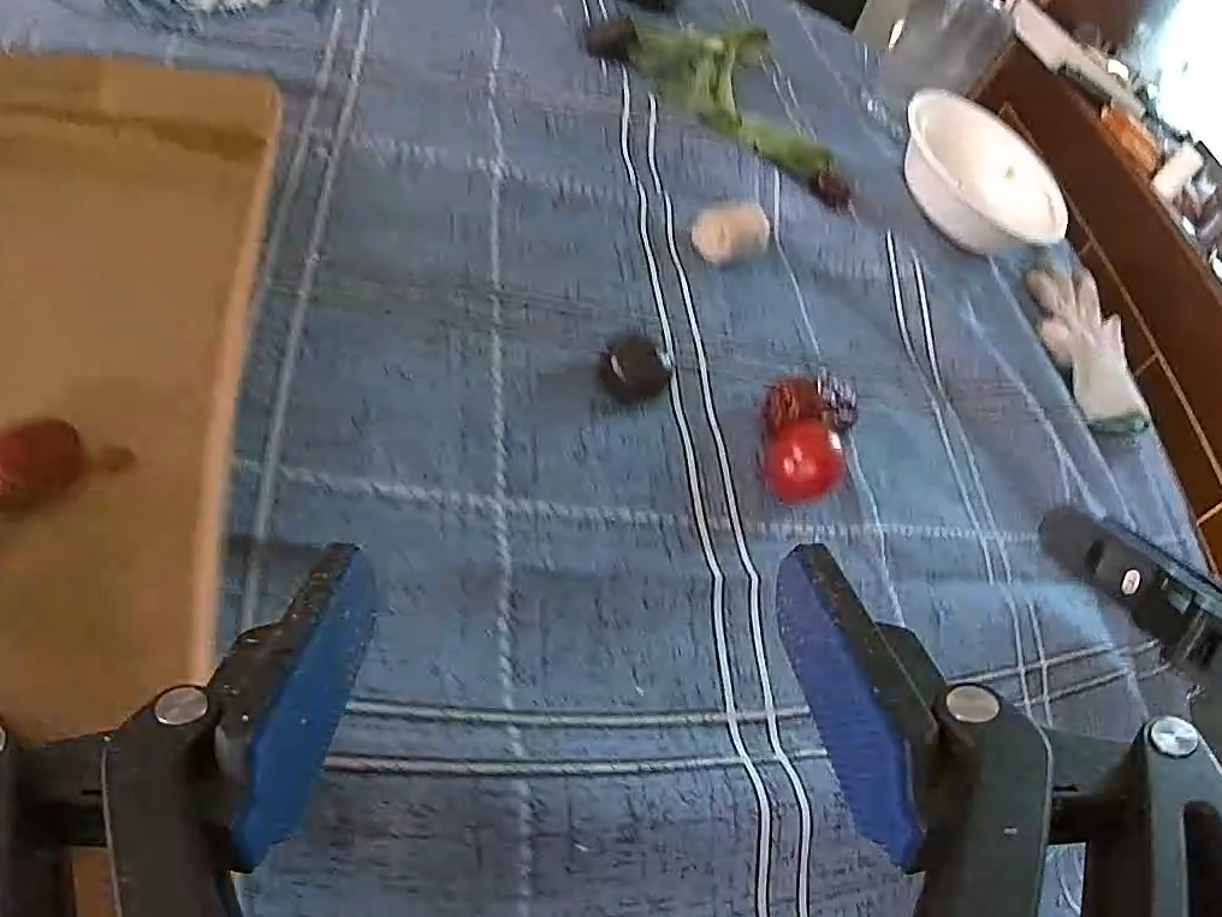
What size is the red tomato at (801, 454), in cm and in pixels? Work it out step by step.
Real size ≈ 2.9 cm
Opposite edges: (791, 423), (816, 498)
Apparent size = √((816 - 791)² + (498 - 423)²) = 79 px
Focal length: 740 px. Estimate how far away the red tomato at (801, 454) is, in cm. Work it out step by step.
Depth = focal length · real size / apparent size = 740 · 2.9 / 79 = 27.2 cm
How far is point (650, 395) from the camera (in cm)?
26.7
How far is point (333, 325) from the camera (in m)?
0.24
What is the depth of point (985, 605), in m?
0.27
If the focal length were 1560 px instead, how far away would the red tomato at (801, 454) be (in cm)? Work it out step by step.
Depth = focal length · real size / apparent size = 1560 · 2.9 / 79 = 57.3 cm
